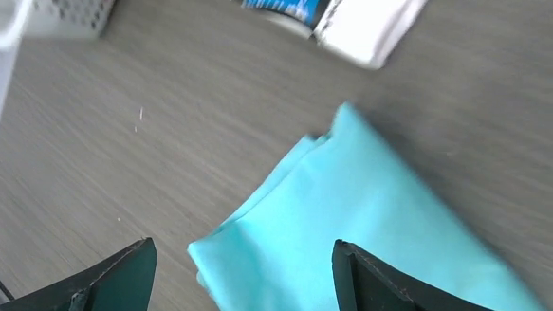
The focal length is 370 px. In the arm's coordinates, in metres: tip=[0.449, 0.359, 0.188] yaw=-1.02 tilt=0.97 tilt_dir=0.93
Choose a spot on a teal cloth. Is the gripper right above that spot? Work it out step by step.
Teal cloth: at (342, 186)
Spot straight below the gripper: (336, 229)
Error right in the picture ~ 0.005 m
Error up in the picture ~ 0.031 m
Picture right, in the arm's axes = (cos(yaw), sin(yaw)) = (cos(-1.02), sin(-1.02)) = (0.523, -0.852)
Picture up, in the arm's axes = (-sin(yaw), cos(yaw)) = (0.852, 0.523)
Move = error right * picture right + error up * picture up = 0.005 * (0.523, -0.852) + 0.031 * (0.852, 0.523) = (0.029, 0.012) m
Goal = tip + move = (0.449, 0.359) + (0.029, 0.012) = (0.478, 0.371) m
Length of the move = sqrt(0.029**2 + 0.012**2) = 0.031 m
Lined up (within 0.02 m)? 0.031 >= 0.02, so no
